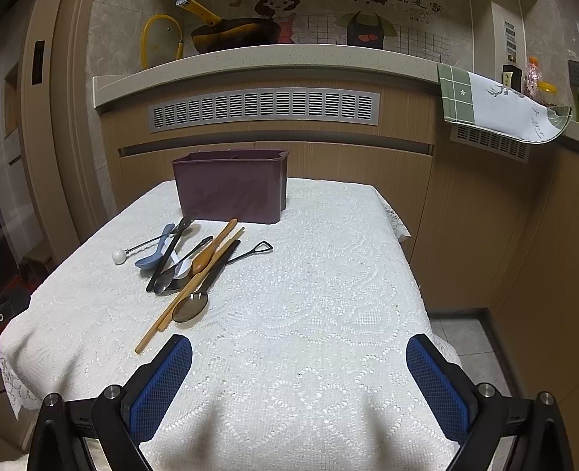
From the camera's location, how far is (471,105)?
420 millimetres

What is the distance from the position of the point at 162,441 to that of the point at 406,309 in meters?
0.25

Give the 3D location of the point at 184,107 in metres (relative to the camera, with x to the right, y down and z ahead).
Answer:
(-0.272, -0.337, 0.562)

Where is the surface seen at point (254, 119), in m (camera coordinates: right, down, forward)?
(-0.086, -0.279, 0.568)

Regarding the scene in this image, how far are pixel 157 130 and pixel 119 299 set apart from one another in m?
0.53

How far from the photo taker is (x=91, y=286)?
265 millimetres

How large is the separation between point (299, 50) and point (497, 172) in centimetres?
59.9

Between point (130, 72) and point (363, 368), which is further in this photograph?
point (130, 72)

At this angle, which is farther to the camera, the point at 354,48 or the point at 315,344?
the point at 354,48

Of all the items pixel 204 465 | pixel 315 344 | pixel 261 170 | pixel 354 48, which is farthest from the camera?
pixel 354 48

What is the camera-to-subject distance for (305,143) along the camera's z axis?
584 mm

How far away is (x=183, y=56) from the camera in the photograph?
790 millimetres

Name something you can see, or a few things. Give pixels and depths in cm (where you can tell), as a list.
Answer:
- brown shovel-handled spoon [191, 305]: 23.5 cm
- blue spoon [153, 256]: 30.5 cm
- wooden cabinet wall [550, 249]
- hanging green-checked towel [496, 103]
- dark purple utensil box [231, 185]: 38.2 cm
- white-ball stirrer [119, 256]: 30.9 cm

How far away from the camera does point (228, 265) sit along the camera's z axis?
0.31 meters

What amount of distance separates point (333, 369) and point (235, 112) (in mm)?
582

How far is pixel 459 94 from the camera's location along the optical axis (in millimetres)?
420

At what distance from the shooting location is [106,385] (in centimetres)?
15.1

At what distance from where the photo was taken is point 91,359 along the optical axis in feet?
0.56
